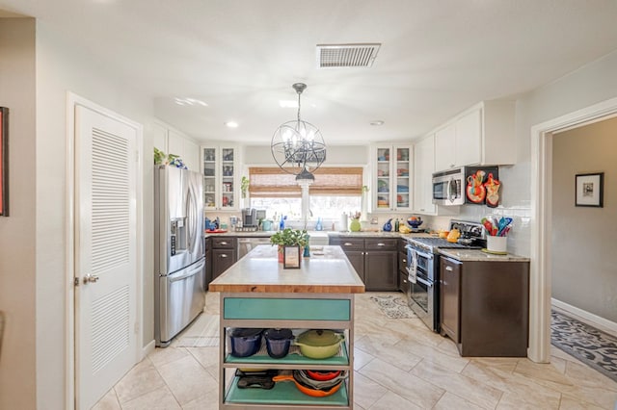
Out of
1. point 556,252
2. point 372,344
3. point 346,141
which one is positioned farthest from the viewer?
point 346,141

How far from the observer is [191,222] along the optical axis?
3.30 metres

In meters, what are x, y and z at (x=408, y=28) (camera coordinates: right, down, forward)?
(0.59, -1.05, 1.72)

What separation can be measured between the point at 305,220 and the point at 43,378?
4044 mm

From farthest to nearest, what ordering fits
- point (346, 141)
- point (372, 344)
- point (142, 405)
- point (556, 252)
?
point (346, 141), point (556, 252), point (372, 344), point (142, 405)

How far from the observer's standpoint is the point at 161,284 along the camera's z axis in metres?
2.90

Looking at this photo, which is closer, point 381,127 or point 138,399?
point 138,399

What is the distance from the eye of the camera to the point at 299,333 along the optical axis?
2148mm

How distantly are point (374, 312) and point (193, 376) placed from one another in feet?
7.49

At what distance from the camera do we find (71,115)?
73.6 inches

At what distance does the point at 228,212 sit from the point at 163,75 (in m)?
3.13

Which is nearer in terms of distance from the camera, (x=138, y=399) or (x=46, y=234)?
(x=46, y=234)

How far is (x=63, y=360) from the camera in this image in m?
1.83

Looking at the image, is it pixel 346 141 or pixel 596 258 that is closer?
pixel 596 258

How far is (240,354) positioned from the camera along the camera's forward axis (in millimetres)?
1917

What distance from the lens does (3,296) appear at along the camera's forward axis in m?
1.66

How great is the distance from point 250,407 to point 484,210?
3195 millimetres

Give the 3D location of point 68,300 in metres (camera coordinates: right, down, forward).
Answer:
(-1.53, 0.61, 1.86)

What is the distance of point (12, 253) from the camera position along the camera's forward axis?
5.42 ft

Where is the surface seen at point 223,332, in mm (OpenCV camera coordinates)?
(-546, 817, 1859)

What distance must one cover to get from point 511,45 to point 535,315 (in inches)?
91.6

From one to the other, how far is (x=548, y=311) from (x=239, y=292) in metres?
2.78

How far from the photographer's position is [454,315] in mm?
2836
